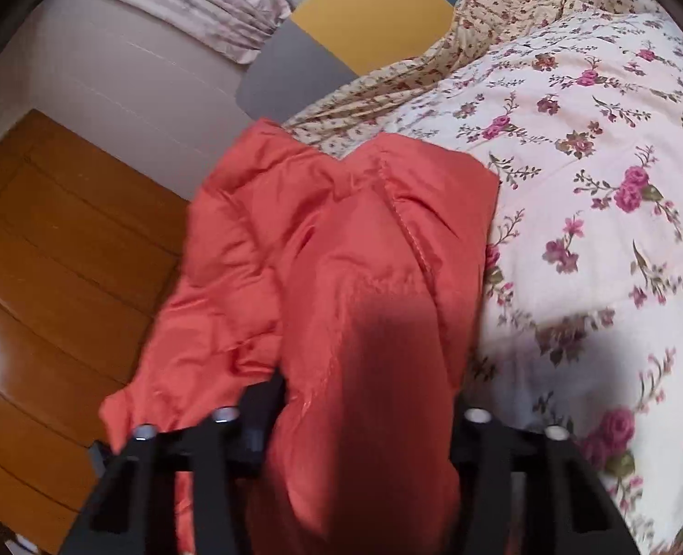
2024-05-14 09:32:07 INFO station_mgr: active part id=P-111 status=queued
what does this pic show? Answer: A gripper's view of a red-orange puffy garment held up beside flowery bedding.
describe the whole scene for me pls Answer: A puffy red-orange garment, likely a jacket, is held up close to the camera between the dark gripper fingers. Behind it on the right is white fabric with a flower print, like bedding, with a grey and yellow piece near the top. Brown wood-look flooring and a pale wall are on the left.
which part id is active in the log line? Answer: P-111
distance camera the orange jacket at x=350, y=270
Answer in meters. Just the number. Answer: 0.098
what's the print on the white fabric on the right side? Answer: Pink and purple flowers with small leafy sprigs.
